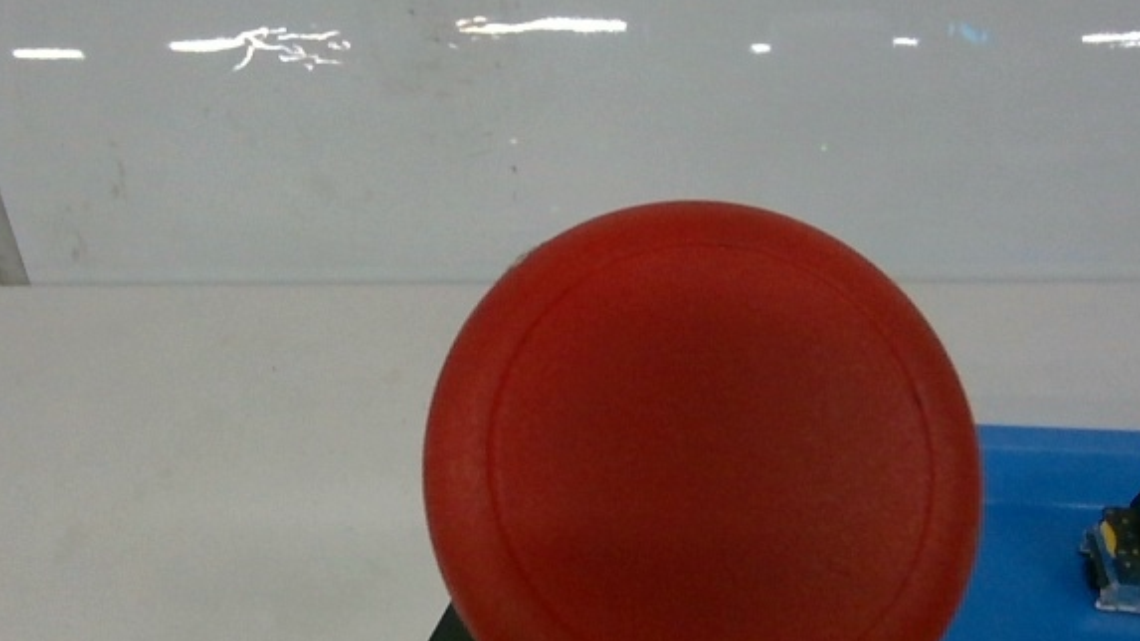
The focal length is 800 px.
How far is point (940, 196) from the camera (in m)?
0.481
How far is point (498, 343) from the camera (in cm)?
6.4
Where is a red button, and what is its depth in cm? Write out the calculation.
Pixel: (701, 480)
Endpoints: (424, 481), (981, 481)
Size in the image = 981 − 424 = 557 px
Real size ≈ 4.4 cm
Distance = focal length × real size ÷ size in the image = 800 × 4.4 ÷ 557 = 6.3 cm
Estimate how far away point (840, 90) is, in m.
0.464
